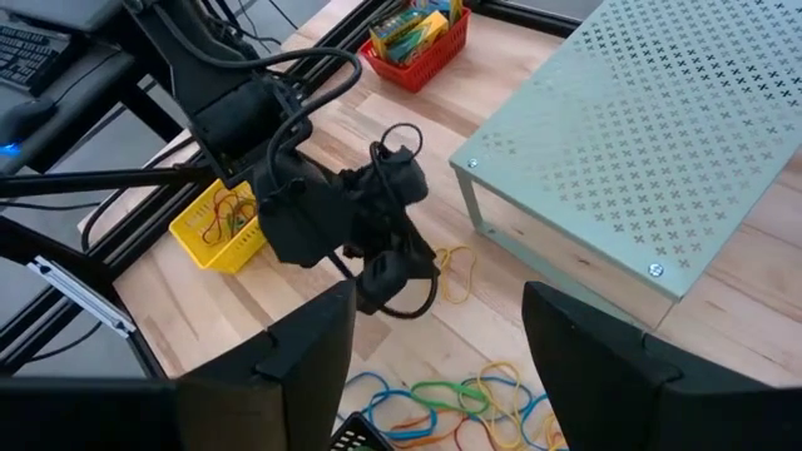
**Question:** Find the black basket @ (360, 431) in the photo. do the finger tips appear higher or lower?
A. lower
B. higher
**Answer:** B. higher

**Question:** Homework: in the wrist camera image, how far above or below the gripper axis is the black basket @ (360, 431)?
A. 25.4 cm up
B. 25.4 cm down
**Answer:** B. 25.4 cm down

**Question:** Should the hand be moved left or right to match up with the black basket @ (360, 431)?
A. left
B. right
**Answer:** A. left

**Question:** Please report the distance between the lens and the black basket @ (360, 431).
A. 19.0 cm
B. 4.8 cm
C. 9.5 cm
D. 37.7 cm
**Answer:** D. 37.7 cm

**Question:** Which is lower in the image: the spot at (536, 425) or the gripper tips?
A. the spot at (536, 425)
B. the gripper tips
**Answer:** A. the spot at (536, 425)

